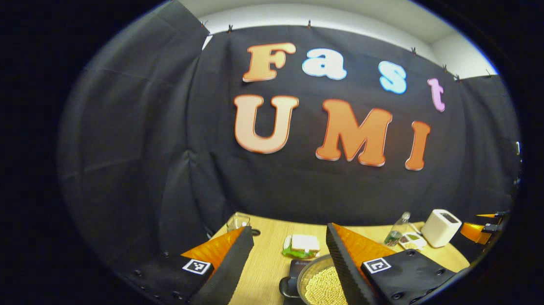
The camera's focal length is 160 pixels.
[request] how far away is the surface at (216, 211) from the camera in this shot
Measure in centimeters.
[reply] 85.8 cm
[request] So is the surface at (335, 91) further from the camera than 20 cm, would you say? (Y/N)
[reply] Y
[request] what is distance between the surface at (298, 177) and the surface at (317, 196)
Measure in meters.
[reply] 0.145 m
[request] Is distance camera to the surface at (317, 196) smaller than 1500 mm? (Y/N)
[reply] Y
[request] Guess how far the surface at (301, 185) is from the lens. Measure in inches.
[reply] 27.8 in
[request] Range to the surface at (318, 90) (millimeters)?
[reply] 614 mm
